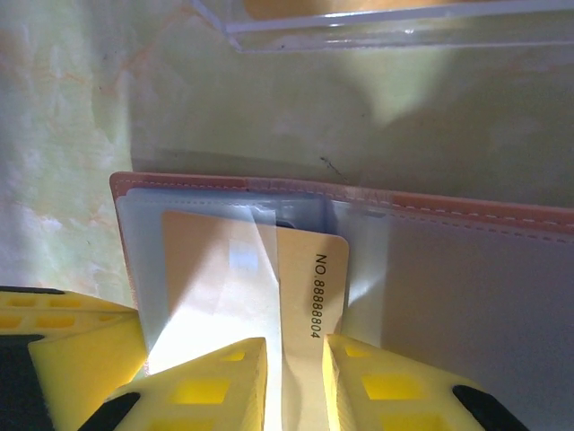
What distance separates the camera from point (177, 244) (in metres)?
0.104

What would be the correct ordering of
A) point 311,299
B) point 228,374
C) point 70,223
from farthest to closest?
1. point 70,223
2. point 311,299
3. point 228,374

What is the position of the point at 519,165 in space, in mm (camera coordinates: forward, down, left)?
(70, -10, -47)

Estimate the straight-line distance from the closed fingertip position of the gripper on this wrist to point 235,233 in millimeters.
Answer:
36

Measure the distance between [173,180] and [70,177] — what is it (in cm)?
6.6

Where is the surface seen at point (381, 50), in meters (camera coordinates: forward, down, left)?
(0.077, -0.036, -0.020)

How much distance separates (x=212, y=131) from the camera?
0.106 m

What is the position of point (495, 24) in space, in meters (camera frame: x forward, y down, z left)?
(0.065, -0.036, -0.039)

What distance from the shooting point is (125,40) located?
113 mm

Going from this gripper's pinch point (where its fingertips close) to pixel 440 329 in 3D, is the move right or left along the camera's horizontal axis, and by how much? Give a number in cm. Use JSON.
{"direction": "right", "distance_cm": 3.6}

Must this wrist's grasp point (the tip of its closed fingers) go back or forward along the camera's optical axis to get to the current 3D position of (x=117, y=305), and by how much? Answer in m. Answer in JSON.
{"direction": "forward", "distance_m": 0.034}

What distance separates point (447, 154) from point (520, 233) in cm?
2.2

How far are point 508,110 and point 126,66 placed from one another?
4.46 inches

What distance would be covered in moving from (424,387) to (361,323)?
32 millimetres

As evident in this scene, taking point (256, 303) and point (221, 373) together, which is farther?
point (256, 303)

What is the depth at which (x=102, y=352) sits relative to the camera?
106mm

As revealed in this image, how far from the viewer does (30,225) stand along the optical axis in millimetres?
180

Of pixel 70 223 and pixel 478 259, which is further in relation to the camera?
pixel 70 223

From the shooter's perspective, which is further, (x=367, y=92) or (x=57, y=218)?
(x=57, y=218)

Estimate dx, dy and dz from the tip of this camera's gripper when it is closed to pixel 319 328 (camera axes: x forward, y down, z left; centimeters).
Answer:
(0.2, -0.6, -0.6)

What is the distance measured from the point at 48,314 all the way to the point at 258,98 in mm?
93

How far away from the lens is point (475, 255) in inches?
3.06

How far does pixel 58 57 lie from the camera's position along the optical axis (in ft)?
0.433

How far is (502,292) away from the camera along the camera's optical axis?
0.077 meters

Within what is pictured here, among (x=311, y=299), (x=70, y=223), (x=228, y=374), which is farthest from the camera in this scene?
(x=70, y=223)

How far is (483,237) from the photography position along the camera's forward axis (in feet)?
0.249

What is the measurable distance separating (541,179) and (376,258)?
0.128ft
